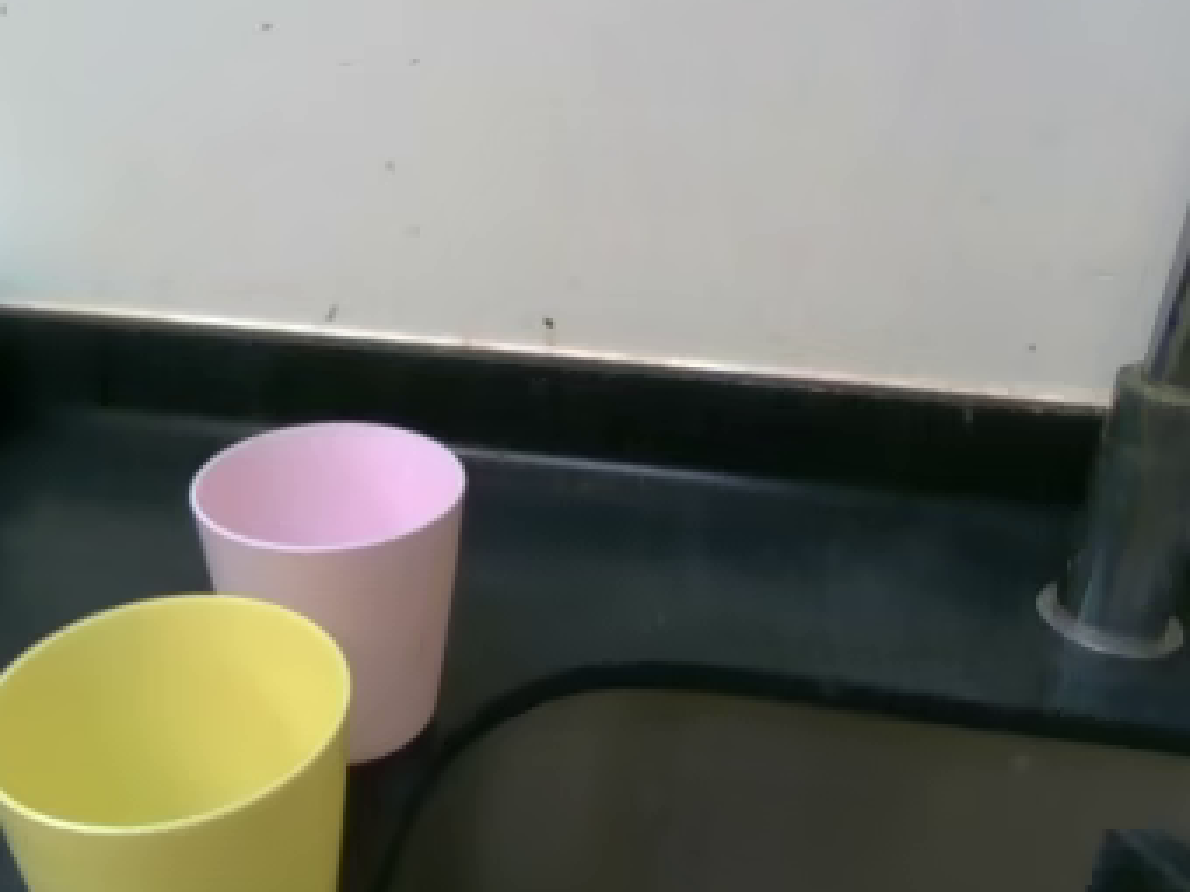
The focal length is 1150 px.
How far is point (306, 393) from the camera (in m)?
0.54
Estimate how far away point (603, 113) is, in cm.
47.6
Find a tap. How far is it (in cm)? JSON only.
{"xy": [1181, 498], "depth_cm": 38.1}
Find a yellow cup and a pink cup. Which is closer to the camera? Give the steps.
Yellow cup: at (162, 718), depth ~ 27.9 cm
Pink cup: at (327, 501), depth ~ 36.2 cm
Compare the depths: 27.9 < 36.2
Closer to the camera: yellow cup
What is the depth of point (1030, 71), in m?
0.44
